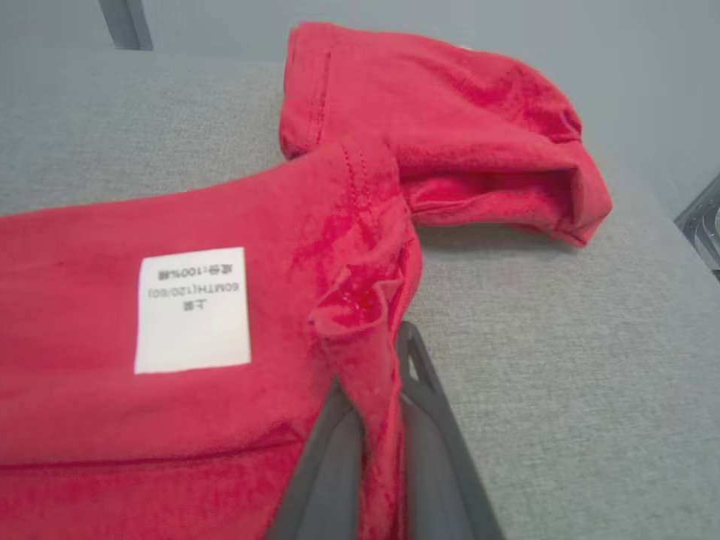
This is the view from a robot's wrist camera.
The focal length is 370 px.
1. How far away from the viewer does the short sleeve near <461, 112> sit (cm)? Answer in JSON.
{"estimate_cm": 17.4}
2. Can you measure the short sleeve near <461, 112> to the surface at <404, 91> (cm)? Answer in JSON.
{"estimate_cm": 2.8}
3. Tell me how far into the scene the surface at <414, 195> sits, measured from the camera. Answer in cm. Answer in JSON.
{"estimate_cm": 15.2}
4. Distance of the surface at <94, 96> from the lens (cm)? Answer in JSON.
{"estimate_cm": 21.5}
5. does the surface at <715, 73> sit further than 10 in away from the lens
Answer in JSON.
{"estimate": true}
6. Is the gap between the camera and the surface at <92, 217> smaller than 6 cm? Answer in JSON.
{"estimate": false}
